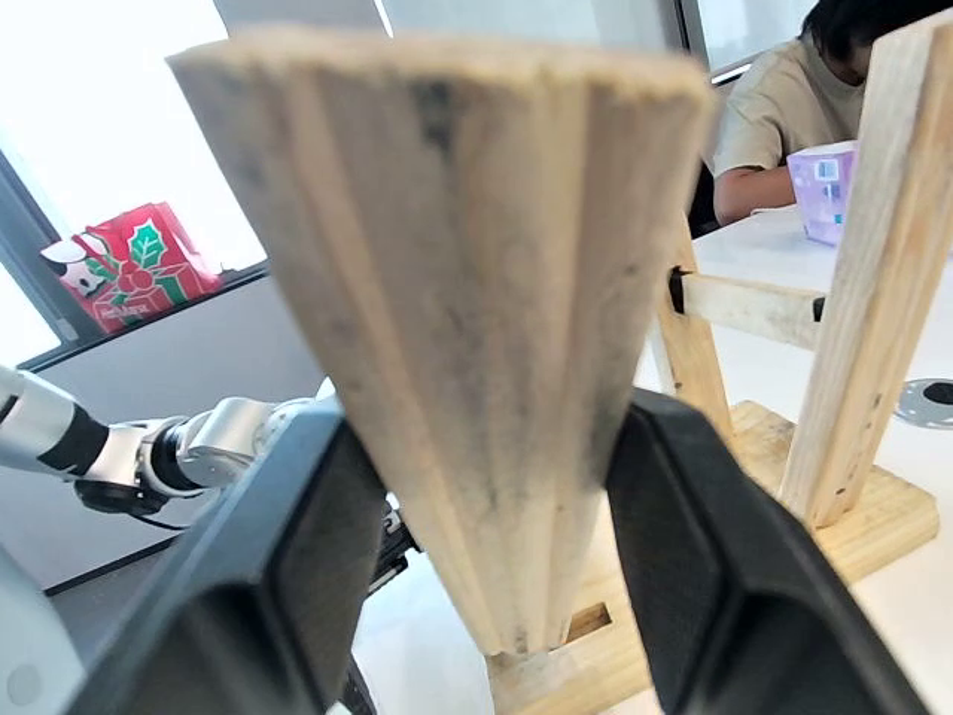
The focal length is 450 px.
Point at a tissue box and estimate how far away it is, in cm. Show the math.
Pixel: (822, 170)
Edge pixels: (813, 238), (823, 147)
Span in the image = sqrt((823 - 813)^2 + (238 - 147)^2) = 92 px
Real span ≈ 11.8 cm
Distance from the camera = focal length * real span / span in the image = 450 * 11.8 / 92 = 57.7 cm
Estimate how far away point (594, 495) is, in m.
0.088
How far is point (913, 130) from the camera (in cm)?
11.9
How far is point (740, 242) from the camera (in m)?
0.755
